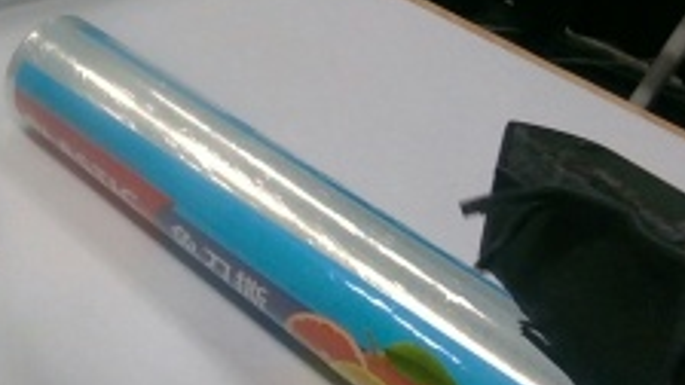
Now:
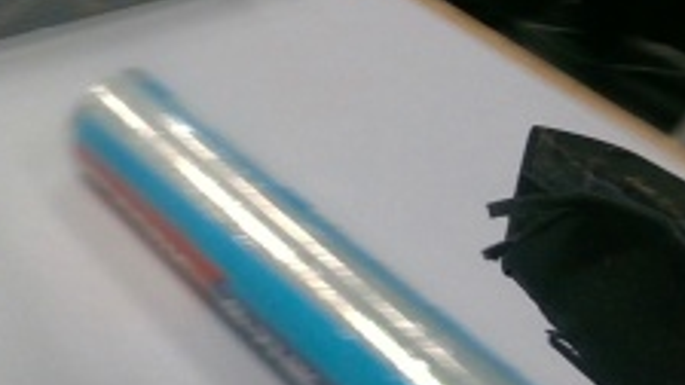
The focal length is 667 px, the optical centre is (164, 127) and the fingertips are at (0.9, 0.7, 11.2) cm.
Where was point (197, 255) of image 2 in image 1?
[143, 186]
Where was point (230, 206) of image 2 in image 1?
[178, 136]
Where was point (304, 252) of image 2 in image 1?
[259, 176]
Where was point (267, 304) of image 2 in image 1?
[220, 226]
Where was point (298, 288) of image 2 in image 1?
[252, 209]
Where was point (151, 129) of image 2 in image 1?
[92, 70]
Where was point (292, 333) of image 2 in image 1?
[246, 252]
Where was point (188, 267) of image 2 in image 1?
[133, 199]
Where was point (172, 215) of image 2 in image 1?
[117, 150]
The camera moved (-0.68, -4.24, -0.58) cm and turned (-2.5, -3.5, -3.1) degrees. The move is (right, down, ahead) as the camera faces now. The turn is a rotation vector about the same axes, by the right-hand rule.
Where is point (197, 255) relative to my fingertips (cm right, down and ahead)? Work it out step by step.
In image 1: (143, 186)
Lens distortion: small
Corrected for the turn = (143, 186) rotated by (2.5, 3.5, 3.1) degrees = (181, 157)
Shift in y = 157 - 255 = -98 px
Pixels from centre = 157 - 127 = 30 px
Depth = (focal length * move down - pixels from centre * move ahead) / shift = (667 * (-4.24) - 30 * (-0.58)) / (-98) = (-2828.08 - (-17.4)) / (-98) = -2810.68 / (-98) = 28.7 cm
Right of the camera = (x - centre x) * depth / focal length = (197 - 164) * 28.7 / 667 = 1.4 cm
Down from the camera = (y - centre y) * depth / focal length = (255 - 127) * 28.7 / 667 = 5.5 cm
From the fingertips = (right, down, depth) - fingertips = (1.4, 5.5, 28.7) - (0.9, 0.7, 11.2) = (0.5, 4.8, 17.5) cm
If I closed now, would that point be between the fingertips? no
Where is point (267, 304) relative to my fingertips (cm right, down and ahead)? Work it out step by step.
In image 1: (220, 226)
Lens distortion: small
Corrected for the turn = (220, 226) rotated by (2.5, 3.5, 3.1) degrees = (256, 201)
Shift in y = 201 - 304 = -103 px
Pixels from centre = 201 - 127 = 74 px
Depth = (focal length * move down - pixels from centre * move ahead) / shift = (667 * (-4.24) - 74 * (-0.58)) / (-103) = (-2828.08 - (-42.92)) / (-103) = -2785.16 / (-103) = 27.0 cm
Right of the camera = (x - centre x) * depth / focal length = (267 - 164) * 27.0 / 667 = 4.2 cm
Down from the camera = (y - centre y) * depth / focal length = (304 - 127) * 27.0 / 667 = 7.2 cm
From the fingertips = (right, down, depth) - fingertips = (4.2, 7.2, 27.0) - (0.9, 0.7, 11.2) = (3.3, 6.5, 15.8) cm
If I closed now, would that point be between the fingertips? no
